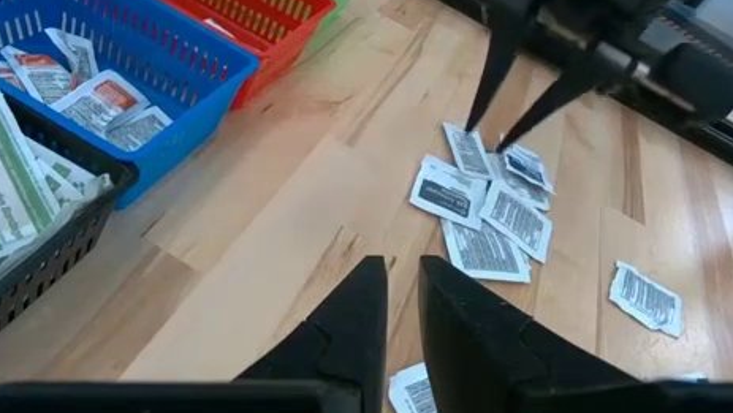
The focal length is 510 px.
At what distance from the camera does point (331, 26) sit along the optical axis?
46.5 centimetres

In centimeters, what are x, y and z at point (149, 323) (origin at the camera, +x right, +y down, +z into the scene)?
(-9.8, 5.3, 23.0)

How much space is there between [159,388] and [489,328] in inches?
1.94

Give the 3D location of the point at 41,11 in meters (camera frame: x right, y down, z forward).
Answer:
(-0.200, -0.120, 0.306)

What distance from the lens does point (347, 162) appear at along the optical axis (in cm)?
35.1

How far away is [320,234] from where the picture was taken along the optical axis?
301 mm

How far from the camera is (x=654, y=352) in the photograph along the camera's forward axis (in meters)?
0.34

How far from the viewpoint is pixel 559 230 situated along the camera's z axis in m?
0.39

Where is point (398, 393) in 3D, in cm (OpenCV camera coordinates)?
(1.5, 9.0, 25.1)

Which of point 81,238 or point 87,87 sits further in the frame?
point 87,87

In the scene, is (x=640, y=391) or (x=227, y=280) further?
(x=227, y=280)

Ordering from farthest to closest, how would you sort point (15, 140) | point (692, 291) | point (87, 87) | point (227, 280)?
point (692, 291) > point (87, 87) > point (227, 280) > point (15, 140)

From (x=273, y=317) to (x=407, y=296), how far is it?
0.262 ft

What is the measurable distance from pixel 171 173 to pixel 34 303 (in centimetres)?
10.0

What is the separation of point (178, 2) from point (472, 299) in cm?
39.6

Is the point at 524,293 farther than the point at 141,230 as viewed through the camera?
Yes

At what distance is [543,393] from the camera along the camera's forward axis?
0.05m

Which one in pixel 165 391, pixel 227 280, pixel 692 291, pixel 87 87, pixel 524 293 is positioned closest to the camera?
pixel 165 391

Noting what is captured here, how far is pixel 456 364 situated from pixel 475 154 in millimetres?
344

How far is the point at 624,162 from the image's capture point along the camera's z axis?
19.60 inches

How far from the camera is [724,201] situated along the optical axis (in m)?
0.52

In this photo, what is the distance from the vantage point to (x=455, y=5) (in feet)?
1.95

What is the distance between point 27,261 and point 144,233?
0.08 meters
